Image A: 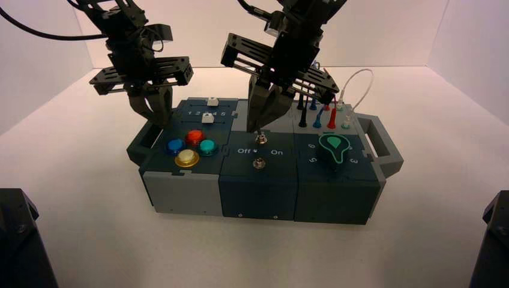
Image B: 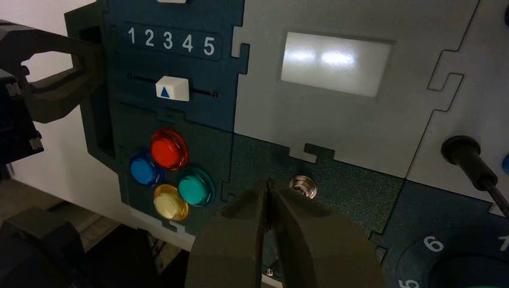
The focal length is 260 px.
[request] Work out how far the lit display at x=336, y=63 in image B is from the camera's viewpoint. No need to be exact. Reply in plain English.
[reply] The lit display at x=336, y=63 in image B lies at roughly 129mm from the camera.
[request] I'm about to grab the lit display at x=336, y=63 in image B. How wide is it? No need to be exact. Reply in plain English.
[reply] The span of the lit display at x=336, y=63 in image B from edge to edge is 25mm.
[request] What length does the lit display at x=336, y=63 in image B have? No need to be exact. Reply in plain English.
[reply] The longest side of the lit display at x=336, y=63 in image B is approximately 51mm.
